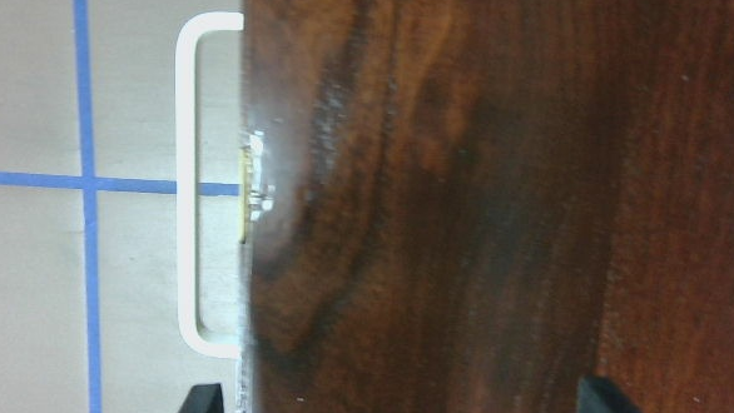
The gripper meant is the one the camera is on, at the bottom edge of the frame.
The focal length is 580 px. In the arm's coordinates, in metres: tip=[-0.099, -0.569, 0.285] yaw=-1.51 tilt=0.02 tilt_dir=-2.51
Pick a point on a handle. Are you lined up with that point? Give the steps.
Handle: at (186, 99)
Going straight down, the gripper lands at: (380, 299)
Gap right in the image ≈ -0.133 m
Gap up in the image ≈ 0.088 m
Image right, in the arm's axes = (cos(yaw), sin(yaw)) = (cos(-1.51), sin(-1.51)) = (0.061, -0.998)
Image up, in the arm's axes = (-sin(yaw), cos(yaw)) = (0.998, 0.061)
Move = gap right × image right + gap up × image up = -0.133 × (0.061, -0.998) + 0.088 × (0.998, 0.061) = (0.080, 0.138) m
Target = tip + move = (-0.099, -0.569) + (0.080, 0.138) = (-0.019, -0.431) m
Length of the move = √(0.080² + 0.138²) = 0.160 m
Lined up (within 0.02 m)? 0.160 ≥ 0.02, so no
